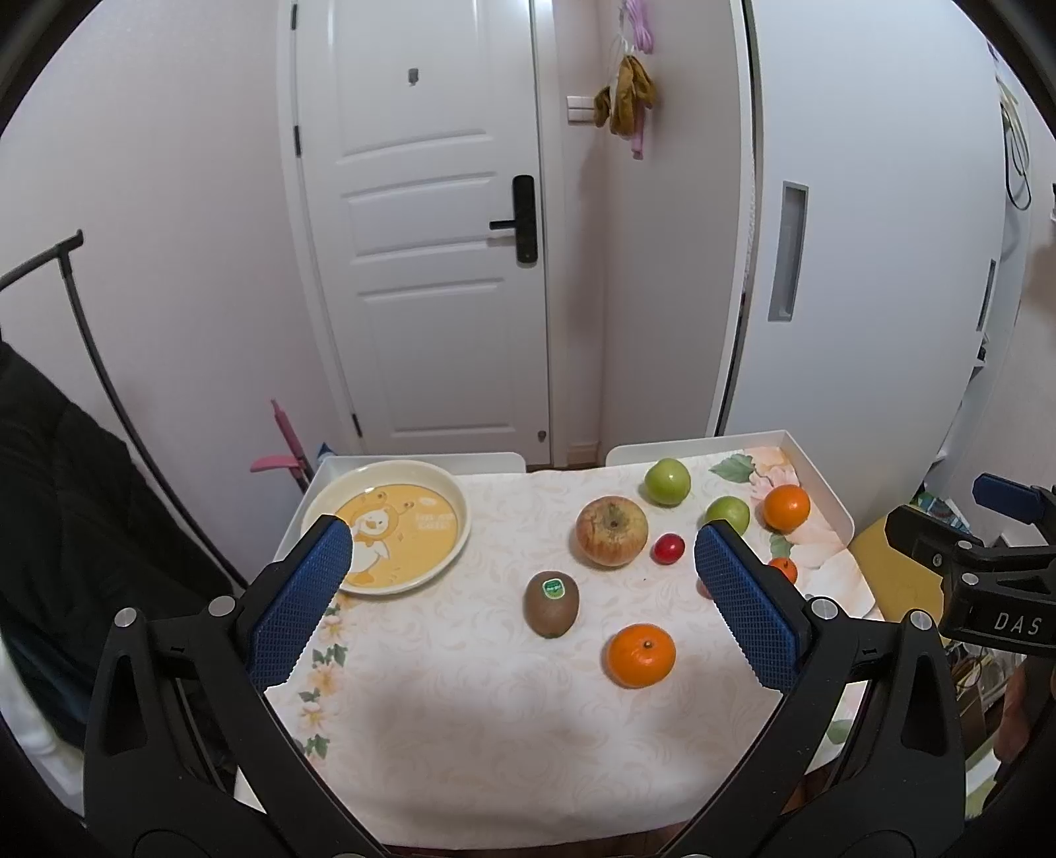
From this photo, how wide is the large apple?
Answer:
7.3 cm
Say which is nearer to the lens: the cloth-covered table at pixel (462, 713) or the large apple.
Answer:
the cloth-covered table
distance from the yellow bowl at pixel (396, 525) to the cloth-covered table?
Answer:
23.3 cm
